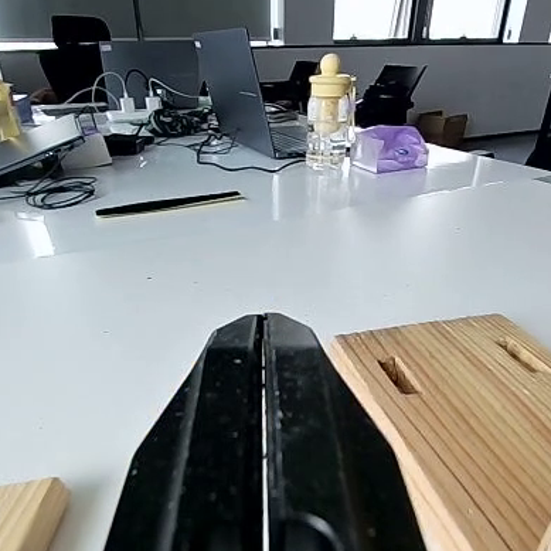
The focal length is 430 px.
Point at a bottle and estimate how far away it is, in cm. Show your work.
Pixel: (329, 115)
Endpoints: (307, 111), (353, 113)
Span in the image = √((353 − 307)² + (113 − 111)²) = 46 px
Real span ≈ 8.4 cm
Distance from the camera = focal length × real span / span in the image = 430 × 8.4 / 46 = 78.5 cm
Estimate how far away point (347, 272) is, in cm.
43.9
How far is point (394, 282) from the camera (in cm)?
41.9
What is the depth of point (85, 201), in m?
0.65
